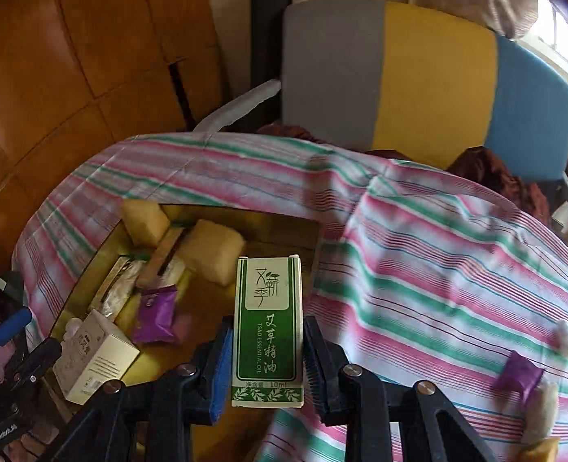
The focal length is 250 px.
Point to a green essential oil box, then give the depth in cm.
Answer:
(269, 329), 10.5 cm

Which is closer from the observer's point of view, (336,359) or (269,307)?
(336,359)

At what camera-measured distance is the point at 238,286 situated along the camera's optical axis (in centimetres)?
11.8

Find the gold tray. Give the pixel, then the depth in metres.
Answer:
(274, 232), 0.285 metres

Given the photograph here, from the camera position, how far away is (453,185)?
362 millimetres

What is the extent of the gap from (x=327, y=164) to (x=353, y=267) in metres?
0.190

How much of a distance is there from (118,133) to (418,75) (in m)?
1.086

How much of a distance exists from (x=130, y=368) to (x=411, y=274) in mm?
333

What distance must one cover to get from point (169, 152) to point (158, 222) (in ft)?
0.917

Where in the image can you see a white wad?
[567, 336]

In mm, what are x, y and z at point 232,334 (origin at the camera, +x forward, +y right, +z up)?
(104, -23, -47)

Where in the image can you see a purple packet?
(518, 373)

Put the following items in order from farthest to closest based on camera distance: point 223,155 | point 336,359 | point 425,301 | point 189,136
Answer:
point 189,136 > point 223,155 > point 425,301 > point 336,359

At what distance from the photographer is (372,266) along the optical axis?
0.276 m

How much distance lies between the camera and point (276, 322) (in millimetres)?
107

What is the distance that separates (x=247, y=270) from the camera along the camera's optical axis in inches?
4.81

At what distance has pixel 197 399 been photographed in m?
0.062

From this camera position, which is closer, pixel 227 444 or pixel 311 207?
pixel 227 444

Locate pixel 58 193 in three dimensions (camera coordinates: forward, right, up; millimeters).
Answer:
(522, -676, 139)

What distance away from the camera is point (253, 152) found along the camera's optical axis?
442 millimetres

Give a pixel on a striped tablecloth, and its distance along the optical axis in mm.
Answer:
[436,276], 248 mm

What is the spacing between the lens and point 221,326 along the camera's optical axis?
102 millimetres
